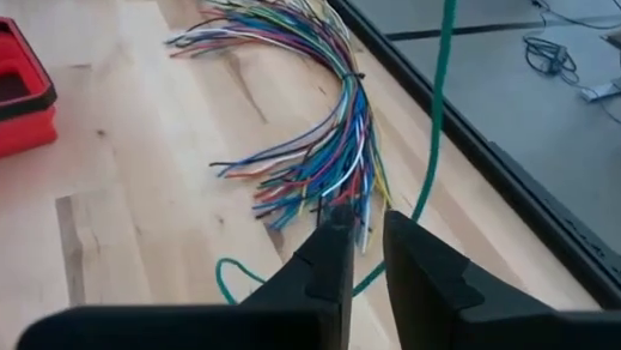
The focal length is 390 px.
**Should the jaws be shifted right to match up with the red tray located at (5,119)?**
No.

